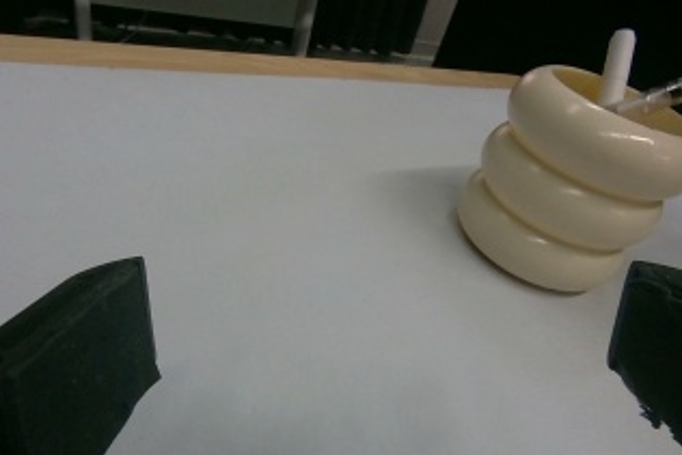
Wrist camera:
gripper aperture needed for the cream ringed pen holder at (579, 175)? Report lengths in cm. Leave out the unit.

9.7

